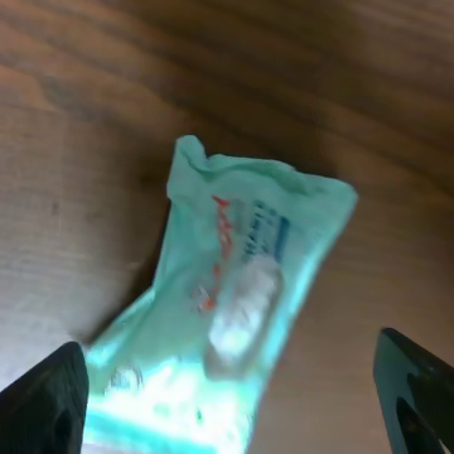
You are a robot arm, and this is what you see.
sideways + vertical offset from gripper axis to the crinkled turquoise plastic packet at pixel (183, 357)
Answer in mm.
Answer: 13 mm left and 28 mm down
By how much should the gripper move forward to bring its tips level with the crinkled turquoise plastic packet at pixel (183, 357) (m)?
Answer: ~0.036 m
